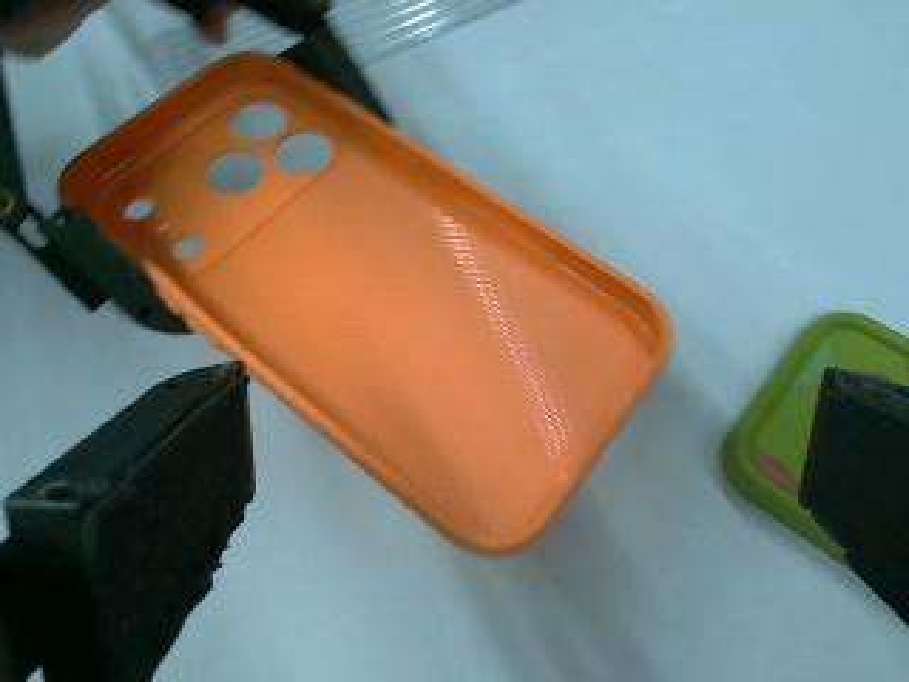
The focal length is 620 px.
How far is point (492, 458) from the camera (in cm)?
14.1
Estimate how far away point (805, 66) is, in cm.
28.6
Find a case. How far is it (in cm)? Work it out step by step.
Position in the image: (387, 316)
Edges: (272, 394), (442, 162)
Size in pixels = √((442 - 272)² + (394 - 162)²) = 288 px
True size ≈ 7.6 cm
Depth = focal length · true size / size in pixels = 620 · 7.6 / 288 = 16.4 cm
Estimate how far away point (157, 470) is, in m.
0.065
